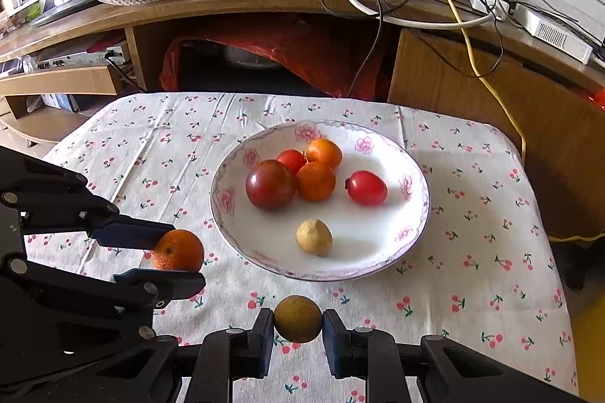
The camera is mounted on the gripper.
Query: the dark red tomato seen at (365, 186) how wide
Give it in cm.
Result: Close to 3.5 centimetres.
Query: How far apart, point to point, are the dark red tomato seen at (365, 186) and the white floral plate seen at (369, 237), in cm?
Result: Estimated: 4.3 centimetres.
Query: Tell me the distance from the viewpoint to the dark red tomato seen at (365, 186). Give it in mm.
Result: Approximately 266 millimetres.
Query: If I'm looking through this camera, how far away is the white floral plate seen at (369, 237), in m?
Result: Maybe 0.261 metres.
